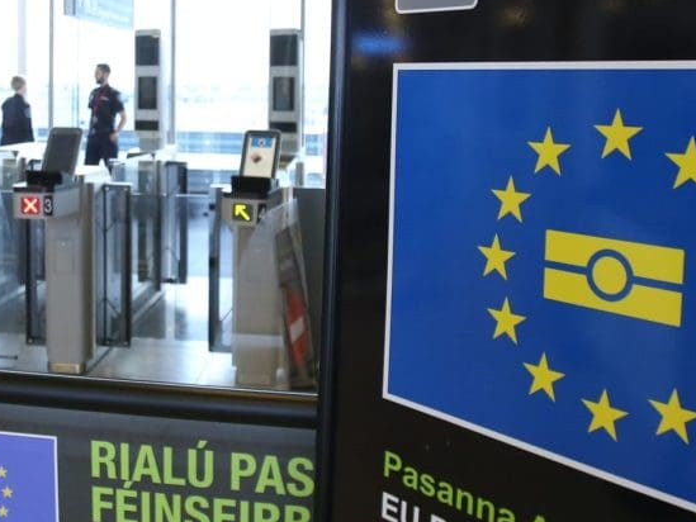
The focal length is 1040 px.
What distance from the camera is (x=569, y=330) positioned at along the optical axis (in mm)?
1187

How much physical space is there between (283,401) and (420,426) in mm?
443

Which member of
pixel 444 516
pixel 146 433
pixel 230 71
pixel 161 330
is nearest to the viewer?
pixel 444 516

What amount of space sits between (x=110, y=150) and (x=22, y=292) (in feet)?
12.1

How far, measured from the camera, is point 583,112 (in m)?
1.15

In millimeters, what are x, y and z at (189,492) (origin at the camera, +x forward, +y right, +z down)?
(1802, -276, 398)

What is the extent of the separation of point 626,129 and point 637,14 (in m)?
0.12

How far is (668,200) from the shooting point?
1.10m

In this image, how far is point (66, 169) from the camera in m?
6.62

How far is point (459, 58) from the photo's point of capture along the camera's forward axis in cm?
125

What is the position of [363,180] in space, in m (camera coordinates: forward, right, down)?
(1.38, 0.02, -0.11)

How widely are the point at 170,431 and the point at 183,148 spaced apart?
53.8 ft

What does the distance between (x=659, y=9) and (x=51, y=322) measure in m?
4.93

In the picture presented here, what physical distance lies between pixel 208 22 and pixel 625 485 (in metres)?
15.0

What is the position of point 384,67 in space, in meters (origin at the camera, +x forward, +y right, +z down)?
(1.34, 0.04, -0.25)

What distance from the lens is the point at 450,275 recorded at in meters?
1.29

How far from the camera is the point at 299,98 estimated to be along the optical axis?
955 cm

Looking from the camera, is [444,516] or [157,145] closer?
[444,516]

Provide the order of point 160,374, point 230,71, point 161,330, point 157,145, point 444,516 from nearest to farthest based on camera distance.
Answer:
point 444,516, point 160,374, point 161,330, point 157,145, point 230,71

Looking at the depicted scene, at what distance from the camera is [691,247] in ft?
3.57

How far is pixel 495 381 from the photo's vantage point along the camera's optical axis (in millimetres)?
1258

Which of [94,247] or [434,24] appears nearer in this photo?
[434,24]

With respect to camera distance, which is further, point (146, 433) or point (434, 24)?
point (146, 433)
